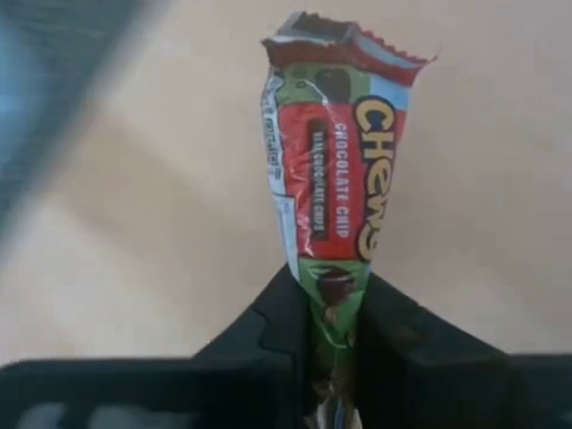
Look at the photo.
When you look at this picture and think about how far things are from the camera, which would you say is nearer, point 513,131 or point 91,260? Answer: point 513,131
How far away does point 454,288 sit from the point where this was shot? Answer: roughly 143 millimeters
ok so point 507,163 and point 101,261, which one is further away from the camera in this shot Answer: point 101,261
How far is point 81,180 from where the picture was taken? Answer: roughly 169 millimeters
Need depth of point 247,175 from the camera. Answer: roughly 153 millimeters
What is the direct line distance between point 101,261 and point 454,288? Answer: roughly 148 millimeters
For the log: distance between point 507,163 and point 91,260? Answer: roughly 173 millimeters
